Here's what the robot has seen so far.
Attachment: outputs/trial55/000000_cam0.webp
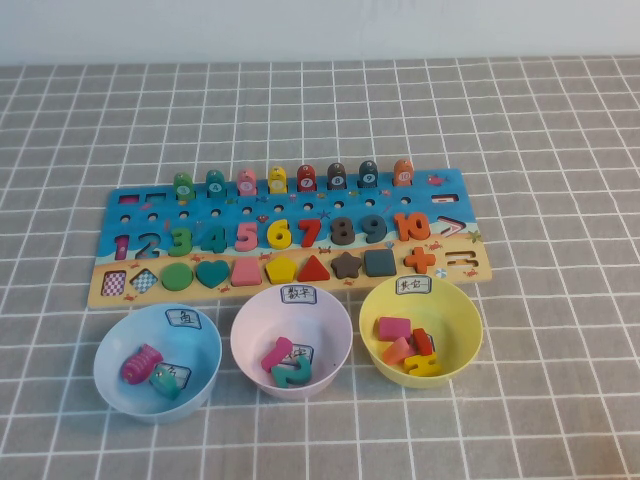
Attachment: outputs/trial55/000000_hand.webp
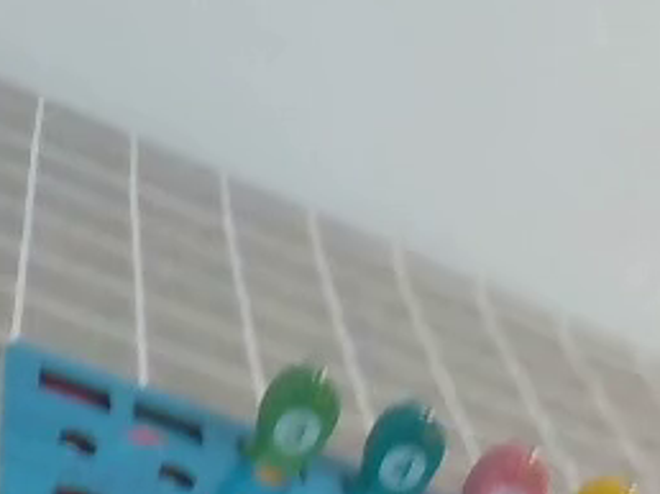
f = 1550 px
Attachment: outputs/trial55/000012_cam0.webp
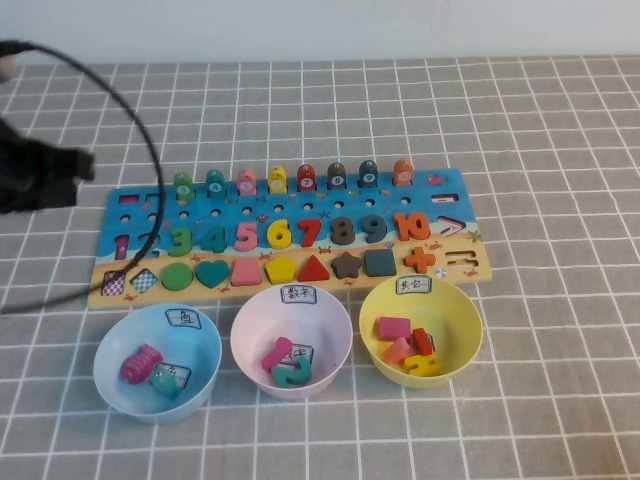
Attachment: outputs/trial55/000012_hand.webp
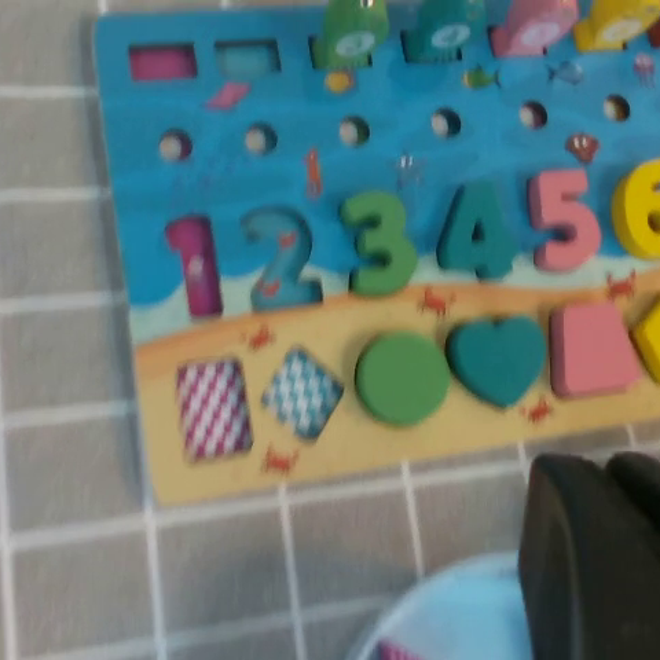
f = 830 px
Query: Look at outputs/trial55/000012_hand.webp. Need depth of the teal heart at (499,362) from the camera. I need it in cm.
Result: 31.3 cm
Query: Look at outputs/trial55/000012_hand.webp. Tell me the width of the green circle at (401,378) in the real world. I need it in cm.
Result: 3.5 cm
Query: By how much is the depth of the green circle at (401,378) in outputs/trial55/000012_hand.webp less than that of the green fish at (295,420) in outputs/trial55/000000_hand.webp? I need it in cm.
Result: 19.5 cm
